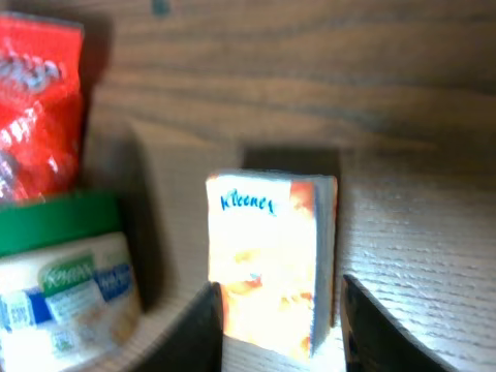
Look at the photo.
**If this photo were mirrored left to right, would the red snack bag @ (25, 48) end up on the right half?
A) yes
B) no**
A

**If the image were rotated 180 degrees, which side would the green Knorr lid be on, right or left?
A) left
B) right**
B

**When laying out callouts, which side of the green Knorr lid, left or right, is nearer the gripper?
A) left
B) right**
B

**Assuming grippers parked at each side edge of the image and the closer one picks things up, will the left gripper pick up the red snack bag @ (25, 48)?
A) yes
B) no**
A

